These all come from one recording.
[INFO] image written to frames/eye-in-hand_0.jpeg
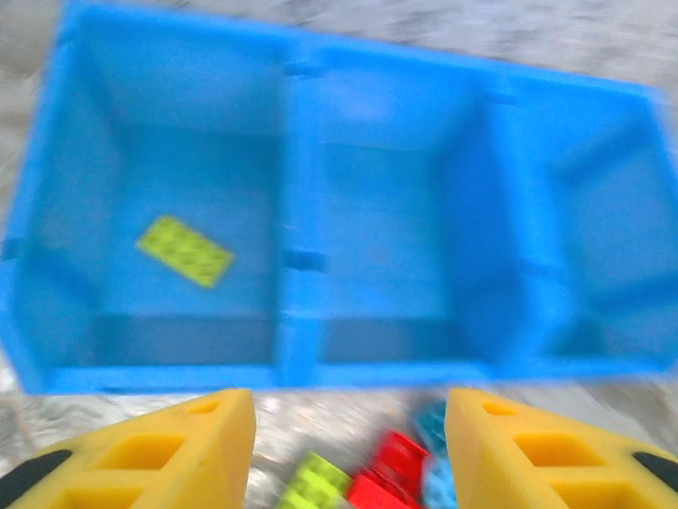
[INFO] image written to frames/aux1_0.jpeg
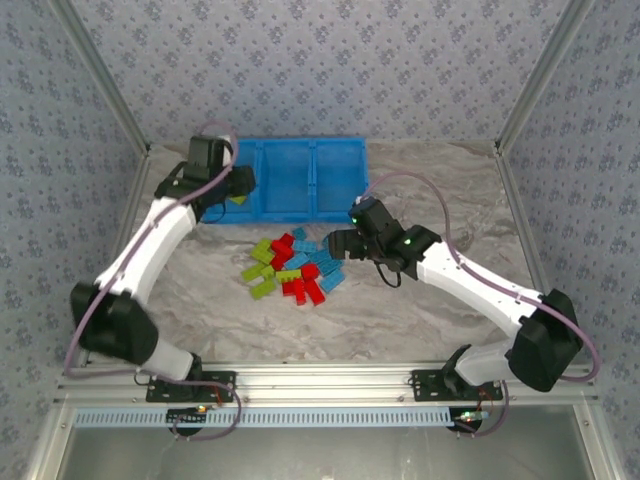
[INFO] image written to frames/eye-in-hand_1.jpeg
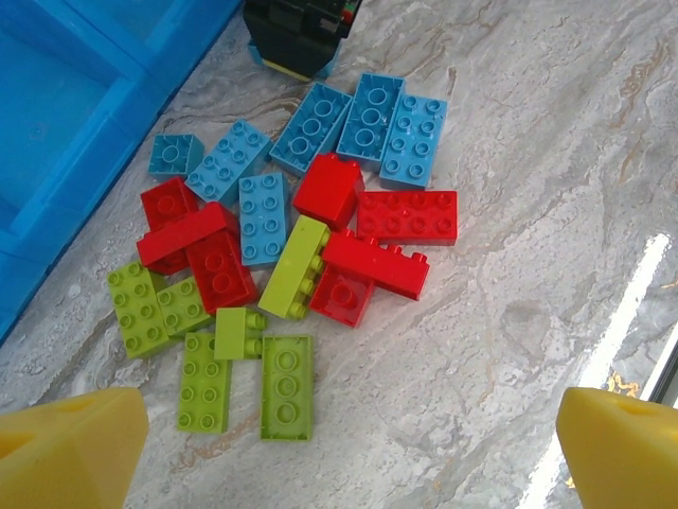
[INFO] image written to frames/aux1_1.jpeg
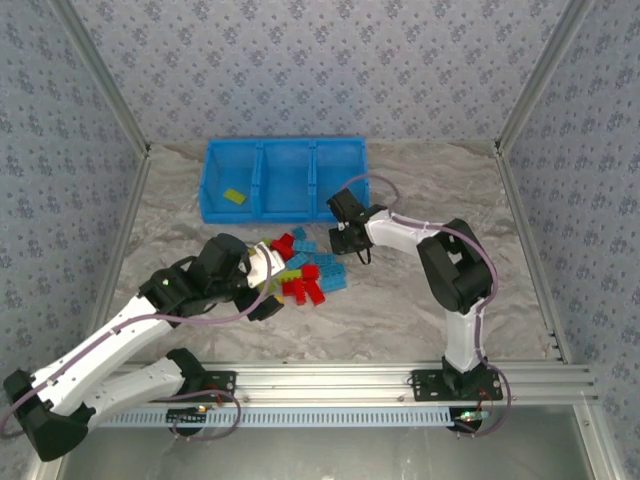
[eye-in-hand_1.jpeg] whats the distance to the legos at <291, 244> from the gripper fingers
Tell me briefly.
Roughly 0.177 m.
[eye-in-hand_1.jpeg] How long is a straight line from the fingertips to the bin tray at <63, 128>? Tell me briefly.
0.381 m, roughly.
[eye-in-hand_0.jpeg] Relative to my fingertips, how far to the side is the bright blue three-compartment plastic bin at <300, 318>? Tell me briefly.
Looks like 0.026 m left.
